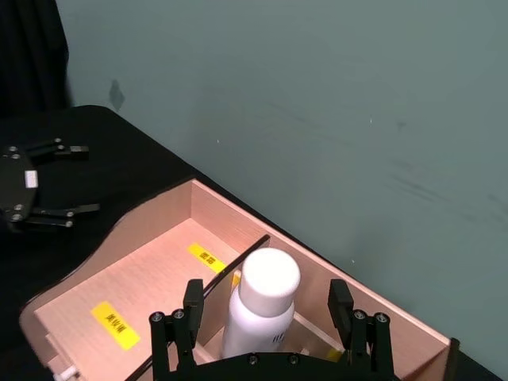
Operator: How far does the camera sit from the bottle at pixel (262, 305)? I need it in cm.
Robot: 18.1 centimetres
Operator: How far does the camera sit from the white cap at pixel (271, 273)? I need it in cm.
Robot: 18.4 centimetres
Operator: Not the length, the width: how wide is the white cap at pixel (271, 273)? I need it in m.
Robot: 0.032 metres
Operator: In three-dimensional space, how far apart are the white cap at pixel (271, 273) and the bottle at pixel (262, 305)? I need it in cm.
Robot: 1.9 centimetres
